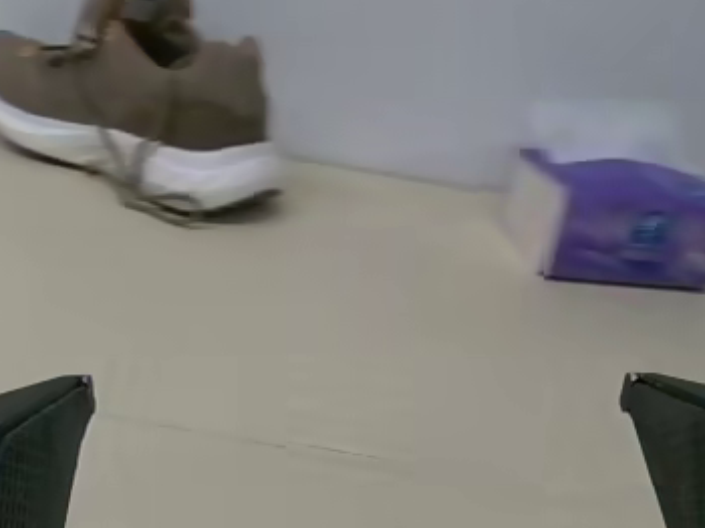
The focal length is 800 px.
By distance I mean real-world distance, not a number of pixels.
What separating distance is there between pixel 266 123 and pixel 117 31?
11.3 cm

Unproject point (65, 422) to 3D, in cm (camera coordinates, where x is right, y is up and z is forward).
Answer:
(-3.4, -1.9, 9.1)

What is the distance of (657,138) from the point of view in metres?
0.616

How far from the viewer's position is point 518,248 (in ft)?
1.889

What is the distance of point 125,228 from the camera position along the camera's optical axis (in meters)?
0.484

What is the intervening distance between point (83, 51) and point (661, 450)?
1.624 ft

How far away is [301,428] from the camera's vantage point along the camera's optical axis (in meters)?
0.333

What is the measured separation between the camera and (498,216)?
633 mm

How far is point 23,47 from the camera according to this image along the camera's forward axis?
565 mm

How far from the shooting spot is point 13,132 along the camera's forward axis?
21.72 inches

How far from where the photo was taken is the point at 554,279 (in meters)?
0.541

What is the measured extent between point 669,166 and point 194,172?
34.6 centimetres

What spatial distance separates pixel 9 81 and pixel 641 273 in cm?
45.7

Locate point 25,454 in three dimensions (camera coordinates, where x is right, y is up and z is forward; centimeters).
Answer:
(-3.3, -1.9, 7.6)

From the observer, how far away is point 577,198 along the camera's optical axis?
0.525m

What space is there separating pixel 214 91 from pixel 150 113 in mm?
44

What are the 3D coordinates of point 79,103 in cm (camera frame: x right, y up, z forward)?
(-18.4, 10.8, 52.9)

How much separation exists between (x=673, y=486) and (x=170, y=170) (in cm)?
44.4
